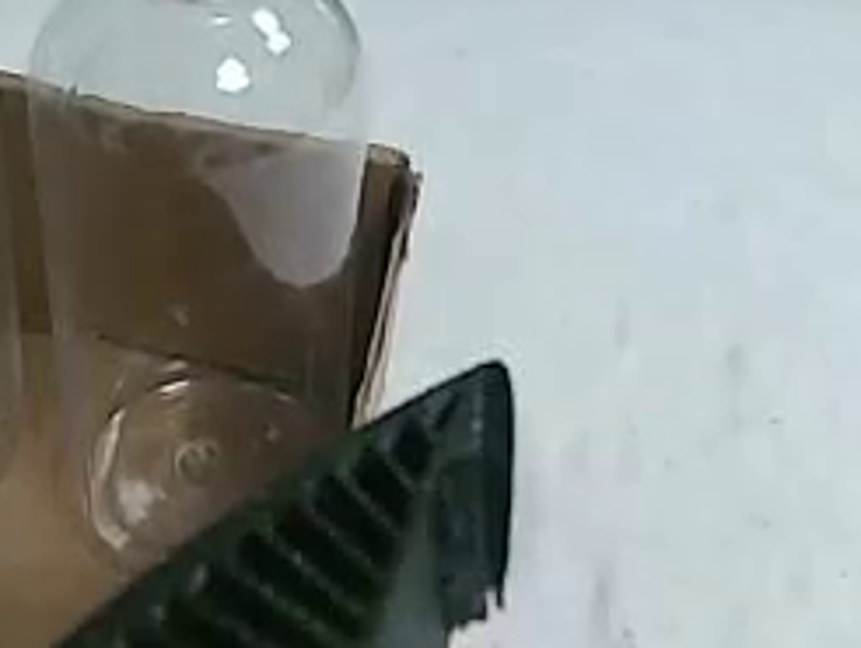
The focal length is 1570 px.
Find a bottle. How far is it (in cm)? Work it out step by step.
Position in the image: (190, 190)
Edge pixels: (40, 205), (358, 189)
Size in the image = √((358 - 40)² + (205 - 189)²) = 318 px
True size ≈ 4.2 cm
Depth = focal length · true size / size in the image = 1570 · 4.2 / 318 = 20.7 cm
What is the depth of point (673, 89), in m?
0.346
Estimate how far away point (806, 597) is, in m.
0.251
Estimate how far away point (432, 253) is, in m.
0.297
